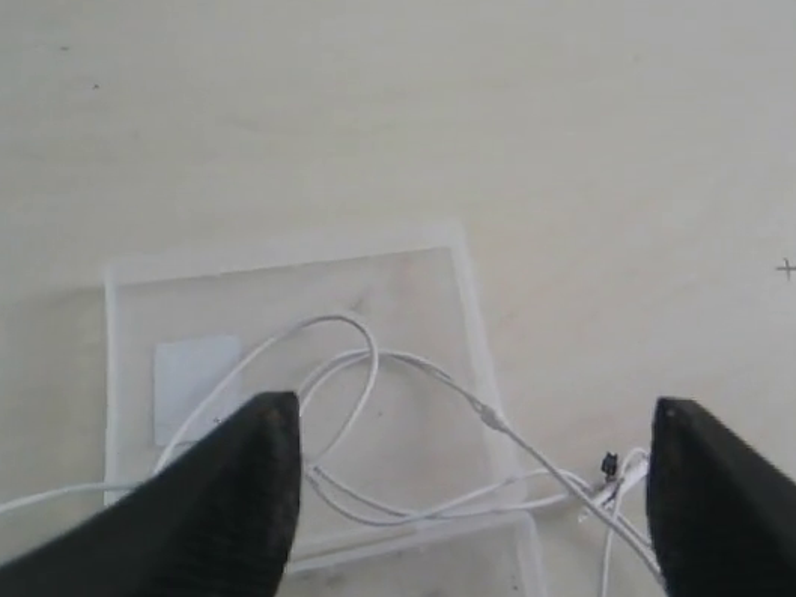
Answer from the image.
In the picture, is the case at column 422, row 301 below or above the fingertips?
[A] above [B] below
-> A
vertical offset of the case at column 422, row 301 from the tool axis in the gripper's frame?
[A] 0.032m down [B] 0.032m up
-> A
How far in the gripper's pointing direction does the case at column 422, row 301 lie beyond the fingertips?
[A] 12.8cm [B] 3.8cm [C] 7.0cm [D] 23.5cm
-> A
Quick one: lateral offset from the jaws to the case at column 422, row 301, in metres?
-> 0.020m left
